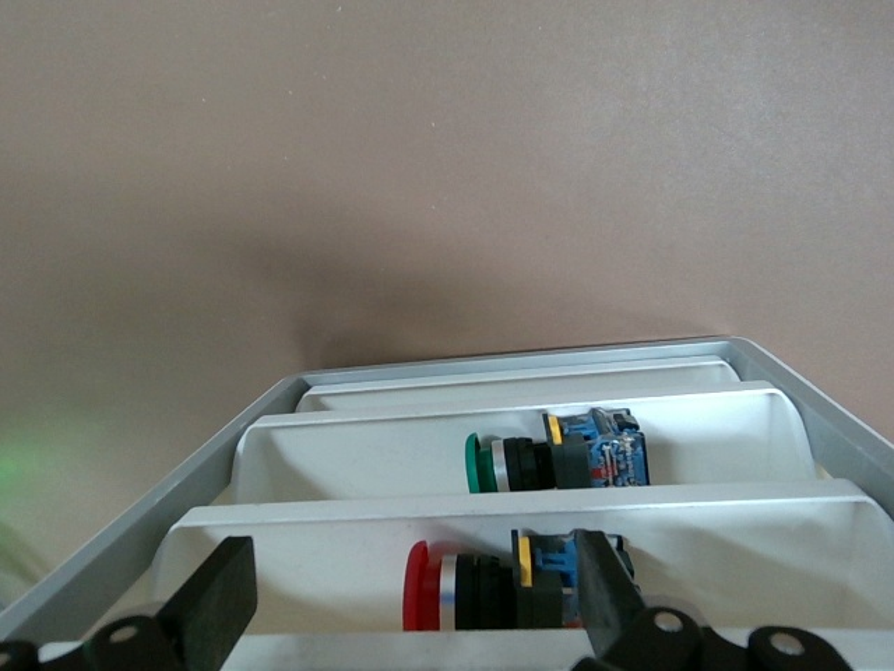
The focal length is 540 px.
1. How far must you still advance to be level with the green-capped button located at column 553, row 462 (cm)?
6.0 centimeters.
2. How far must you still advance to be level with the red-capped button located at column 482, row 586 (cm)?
0.8 centimeters.
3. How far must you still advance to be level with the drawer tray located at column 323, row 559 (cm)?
3.9 centimeters.
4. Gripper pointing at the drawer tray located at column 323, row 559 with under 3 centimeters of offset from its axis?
No.
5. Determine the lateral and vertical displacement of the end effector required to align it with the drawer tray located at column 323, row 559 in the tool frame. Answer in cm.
Left 3.8 centimeters and down 2.4 centimeters.
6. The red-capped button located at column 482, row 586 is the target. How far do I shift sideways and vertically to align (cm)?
Right 2.0 centimeters and down 1.7 centimeters.
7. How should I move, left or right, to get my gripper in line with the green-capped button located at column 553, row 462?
Right.
